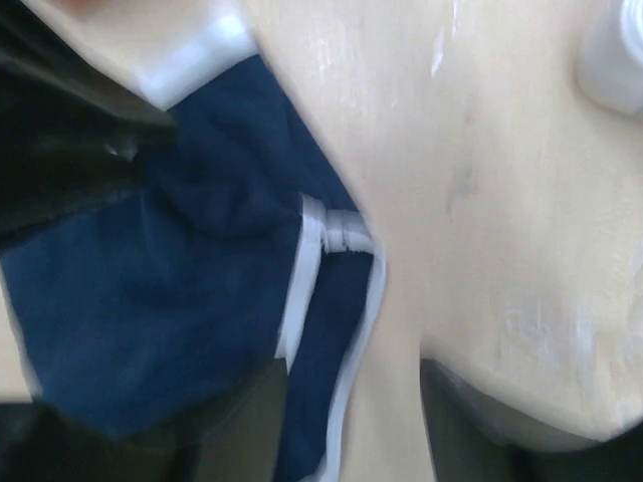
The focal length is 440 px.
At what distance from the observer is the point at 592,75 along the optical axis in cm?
14.5

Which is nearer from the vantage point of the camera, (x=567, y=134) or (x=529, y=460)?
(x=529, y=460)

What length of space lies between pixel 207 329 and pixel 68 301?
64mm

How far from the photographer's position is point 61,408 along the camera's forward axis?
0.638ft

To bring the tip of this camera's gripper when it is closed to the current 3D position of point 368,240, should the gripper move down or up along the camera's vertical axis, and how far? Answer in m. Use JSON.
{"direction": "up", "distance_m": 0.038}

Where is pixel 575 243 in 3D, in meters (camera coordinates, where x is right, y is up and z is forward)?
(0.102, -0.001, 0.167)

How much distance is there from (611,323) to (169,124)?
17.9 centimetres

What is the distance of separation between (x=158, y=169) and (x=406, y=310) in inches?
4.58

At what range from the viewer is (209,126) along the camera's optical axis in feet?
0.612

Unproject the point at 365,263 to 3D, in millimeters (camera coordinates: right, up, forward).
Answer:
(18, -9, 179)

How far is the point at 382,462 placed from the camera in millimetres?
189

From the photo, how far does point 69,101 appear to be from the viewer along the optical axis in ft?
0.308

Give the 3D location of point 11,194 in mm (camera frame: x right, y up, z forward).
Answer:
(-71, 11, 106)

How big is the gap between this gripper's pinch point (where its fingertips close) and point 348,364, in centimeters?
4.5

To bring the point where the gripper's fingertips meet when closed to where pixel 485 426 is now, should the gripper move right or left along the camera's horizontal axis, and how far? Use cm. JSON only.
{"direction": "right", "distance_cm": 2.2}

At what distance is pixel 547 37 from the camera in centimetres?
16.4

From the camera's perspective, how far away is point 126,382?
193 millimetres

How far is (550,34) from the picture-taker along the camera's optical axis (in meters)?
0.164

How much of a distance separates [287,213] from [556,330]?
11.9 centimetres

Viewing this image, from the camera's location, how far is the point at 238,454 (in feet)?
0.321

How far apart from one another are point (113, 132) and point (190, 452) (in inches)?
3.24

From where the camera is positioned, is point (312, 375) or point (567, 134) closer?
point (567, 134)

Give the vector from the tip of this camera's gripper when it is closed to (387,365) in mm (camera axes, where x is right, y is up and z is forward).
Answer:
(18, -16, 40)

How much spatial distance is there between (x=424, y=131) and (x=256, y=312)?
103 millimetres

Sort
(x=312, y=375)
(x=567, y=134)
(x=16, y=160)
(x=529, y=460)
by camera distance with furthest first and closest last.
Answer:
(x=312, y=375), (x=567, y=134), (x=16, y=160), (x=529, y=460)

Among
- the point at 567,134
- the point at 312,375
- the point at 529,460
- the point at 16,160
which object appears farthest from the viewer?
the point at 312,375

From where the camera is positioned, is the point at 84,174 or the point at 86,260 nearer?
the point at 84,174
